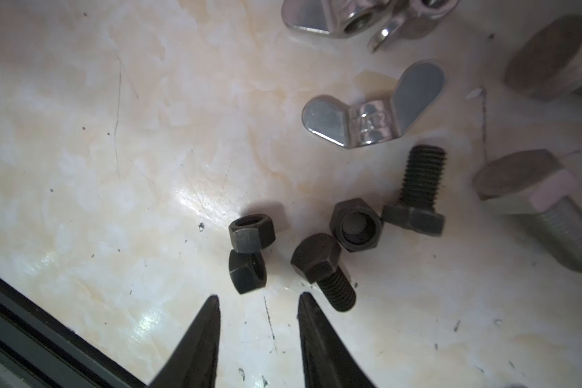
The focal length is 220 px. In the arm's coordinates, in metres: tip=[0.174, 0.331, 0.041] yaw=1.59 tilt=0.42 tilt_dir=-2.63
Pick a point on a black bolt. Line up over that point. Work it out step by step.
Black bolt: pixel (323, 269)
Where the gripper would land: (274, 274)
Gap right in the picture: about 0.024 m
Gap up in the picture: about 0.016 m
Picture right, in the arm's axes = (cos(yaw), sin(yaw)) = (cos(1.59), sin(1.59)) = (-0.019, 1.000)
Picture up, in the arm's axes = (-sin(yaw), cos(yaw)) = (-1.000, -0.019)
Move = gap right * picture right + gap up * picture up = 0.024 * (-0.019, 1.000) + 0.016 * (-1.000, -0.019) = (-0.016, 0.024) m
Goal = tip + move = (0.174, 0.331) + (-0.016, 0.024) = (0.158, 0.355) m
Distance to move = sqrt((-0.016)^2 + 0.024^2) = 0.029 m
Lined up to begin with (within 0.02 m)? 0.029 >= 0.02, so no
